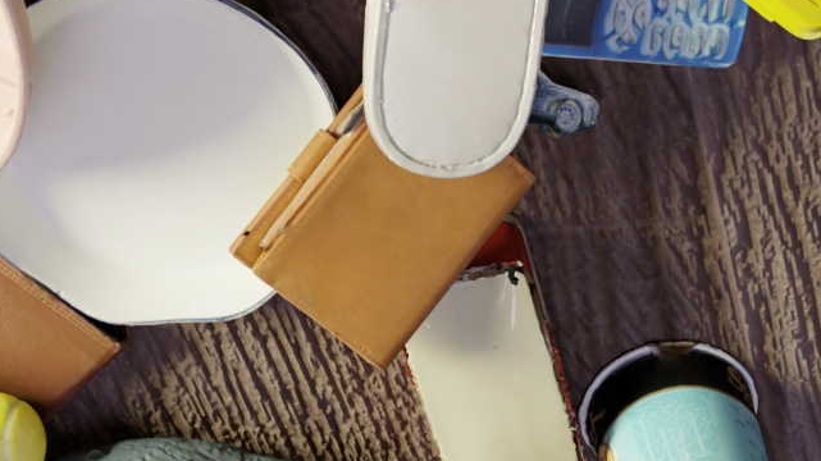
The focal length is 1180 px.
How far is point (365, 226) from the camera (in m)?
0.59
